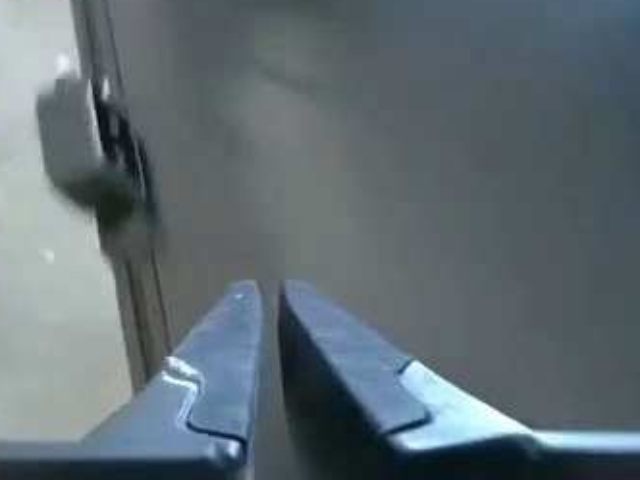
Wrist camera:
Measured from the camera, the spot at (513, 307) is 262 millimeters away.
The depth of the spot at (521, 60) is 294 millimeters.
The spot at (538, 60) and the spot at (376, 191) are 94 millimeters apart.
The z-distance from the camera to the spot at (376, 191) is 280 millimeters.
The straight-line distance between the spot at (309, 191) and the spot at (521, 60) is 111 millimeters.
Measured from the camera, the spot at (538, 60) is 293 millimeters away.
